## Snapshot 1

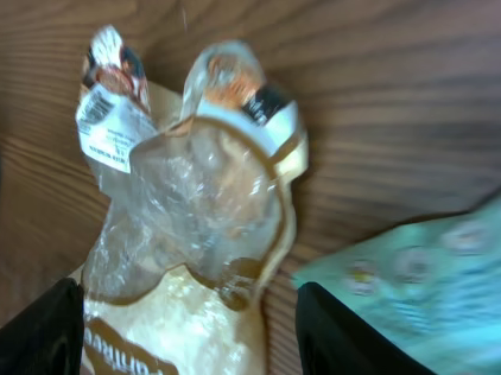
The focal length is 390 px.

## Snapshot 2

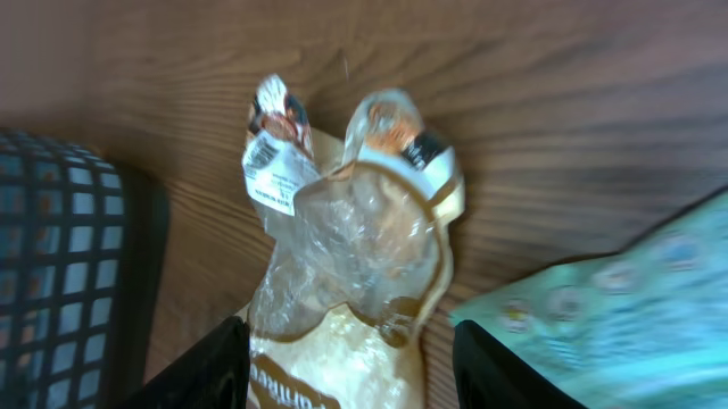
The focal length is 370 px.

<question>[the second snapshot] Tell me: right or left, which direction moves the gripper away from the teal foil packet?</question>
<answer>left</answer>
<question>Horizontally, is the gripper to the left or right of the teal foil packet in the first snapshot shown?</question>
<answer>left</answer>
